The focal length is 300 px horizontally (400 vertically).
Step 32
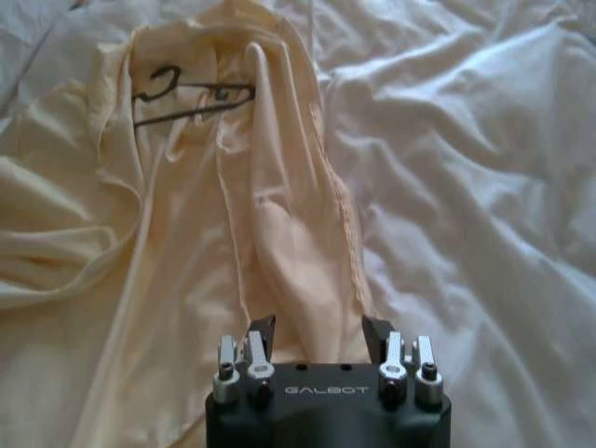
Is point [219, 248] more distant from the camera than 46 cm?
No.
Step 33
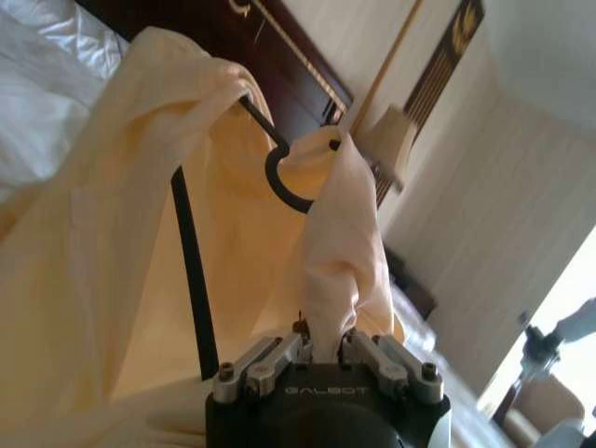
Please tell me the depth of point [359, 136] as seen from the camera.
Approx. 217.9 cm.
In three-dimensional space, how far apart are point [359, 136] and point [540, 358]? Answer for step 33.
Approx. 146.1 cm.
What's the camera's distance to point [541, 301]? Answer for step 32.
Approx. 26.3 cm.
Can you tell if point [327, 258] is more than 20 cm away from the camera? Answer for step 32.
Yes.
